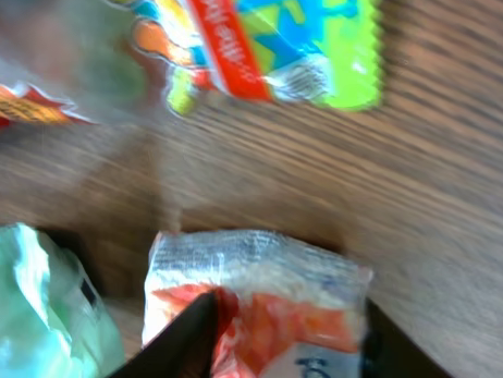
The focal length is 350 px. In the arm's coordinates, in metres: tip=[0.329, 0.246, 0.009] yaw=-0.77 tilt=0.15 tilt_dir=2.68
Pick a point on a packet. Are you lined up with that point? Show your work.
Packet: pixel (289, 287)
Spot straight below the gripper: (283, 310)
Gap right in the picture: about 0.002 m
Gap up in the picture: about 0.007 m
Picture right, in the arm's axes = (cos(yaw), sin(yaw)) = (cos(-0.77), sin(-0.77)) = (0.718, -0.696)
Picture up, in the arm's axes = (-sin(yaw), cos(yaw)) = (0.696, 0.718)
Move = gap right * picture right + gap up * picture up = 0.002 * (0.718, -0.696) + 0.007 * (0.696, 0.718) = (0.006, 0.004) m
Target = tip + move = (0.329, 0.246) + (0.006, 0.004) = (0.335, 0.250) m
Distance to move = sqrt(0.006^2 + 0.004^2) = 0.007 m
Lined up (within 0.02 m)? 0.007 < 0.02, so yes
